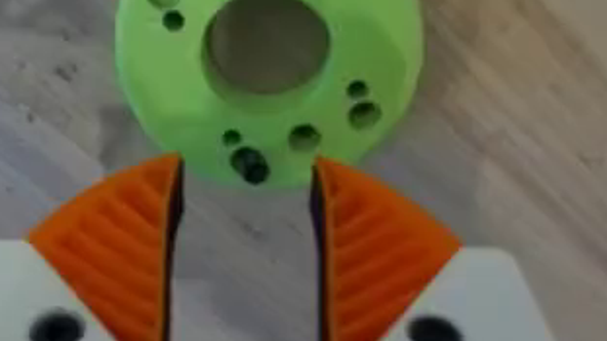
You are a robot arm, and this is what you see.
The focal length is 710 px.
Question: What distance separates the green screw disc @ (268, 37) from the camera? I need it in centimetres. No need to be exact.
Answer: Depth: 22 centimetres.

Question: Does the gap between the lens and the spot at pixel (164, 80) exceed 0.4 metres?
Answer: no

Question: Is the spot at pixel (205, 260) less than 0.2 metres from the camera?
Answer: no

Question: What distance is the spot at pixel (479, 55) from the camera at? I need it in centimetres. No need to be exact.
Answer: I'd estimate 22 centimetres.

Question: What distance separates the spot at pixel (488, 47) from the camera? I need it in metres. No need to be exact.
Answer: I'd estimate 0.22 metres.

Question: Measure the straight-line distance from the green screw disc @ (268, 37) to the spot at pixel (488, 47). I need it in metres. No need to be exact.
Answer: Roughly 0.07 metres.

